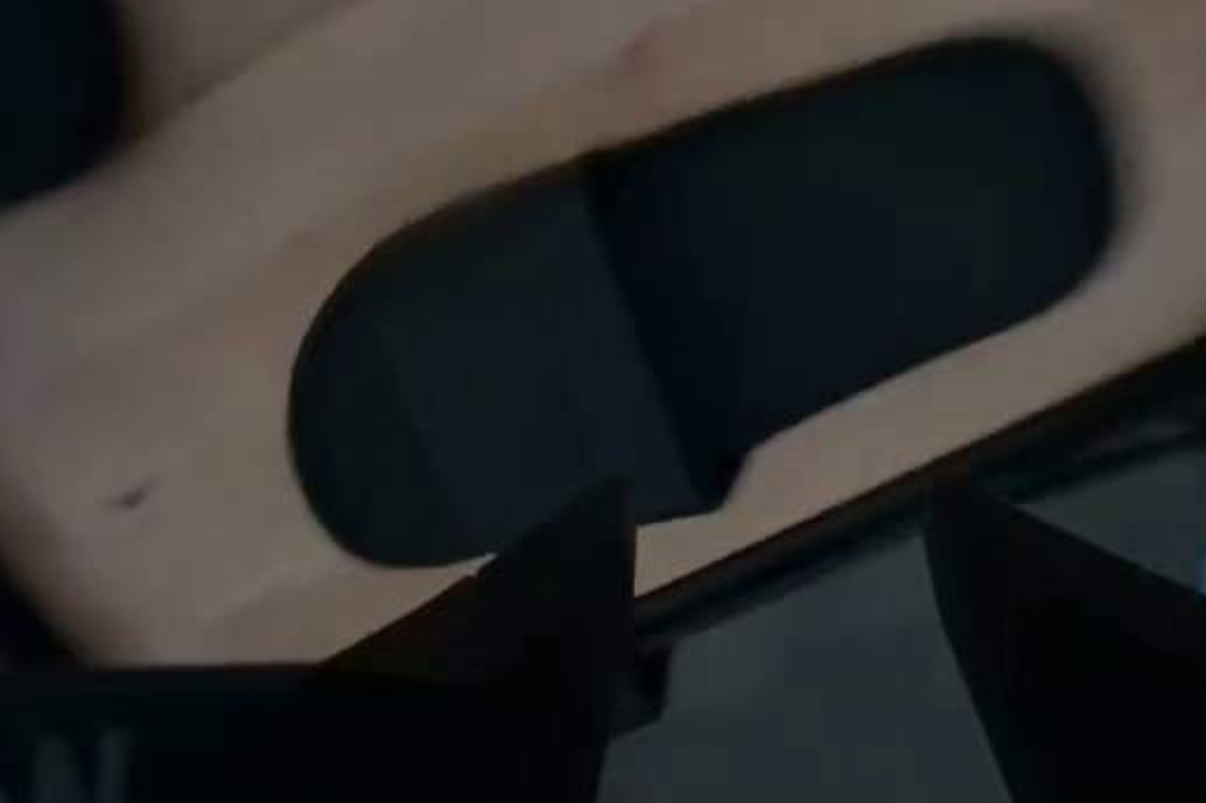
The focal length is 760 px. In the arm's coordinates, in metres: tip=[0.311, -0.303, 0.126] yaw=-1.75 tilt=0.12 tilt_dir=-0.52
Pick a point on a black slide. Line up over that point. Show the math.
Black slide: at (623, 313)
Spot straight below the gripper: (738, 374)
Error right in the image ≈ -0.029 m
Error up in the image ≈ 0.019 m
Image right, in the arm's axes = (cos(yaw), sin(yaw)) = (cos(-1.75), sin(-1.75)) = (-0.178, -0.984)
Image up, in the arm's axes = (-sin(yaw), cos(yaw)) = (0.984, -0.178)
Move = error right * image right + error up * image up = -0.029 * (-0.178, -0.984) + 0.019 * (0.984, -0.178) = (0.024, 0.025) m
New position = tip + move = (0.311, -0.303) + (0.024, 0.025) = (0.335, -0.278) m
Length of the move = sqrt(0.024^2 + 0.025^2) = 0.035 m
Lined up before moving (within 0.02 m)? 0.035 >= 0.02, so no
